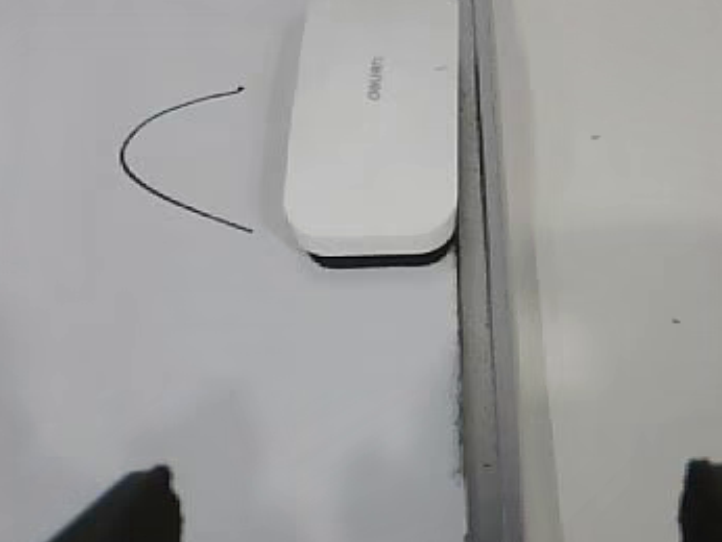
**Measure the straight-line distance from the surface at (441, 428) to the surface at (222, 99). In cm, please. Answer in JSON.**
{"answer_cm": 18.2}

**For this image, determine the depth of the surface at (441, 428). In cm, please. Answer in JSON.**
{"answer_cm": 32.4}

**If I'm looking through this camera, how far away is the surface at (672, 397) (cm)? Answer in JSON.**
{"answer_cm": 33.8}

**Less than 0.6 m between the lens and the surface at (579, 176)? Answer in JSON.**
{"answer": true}

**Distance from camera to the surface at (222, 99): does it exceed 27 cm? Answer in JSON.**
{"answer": true}

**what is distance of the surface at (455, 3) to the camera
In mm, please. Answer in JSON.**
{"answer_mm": 410}

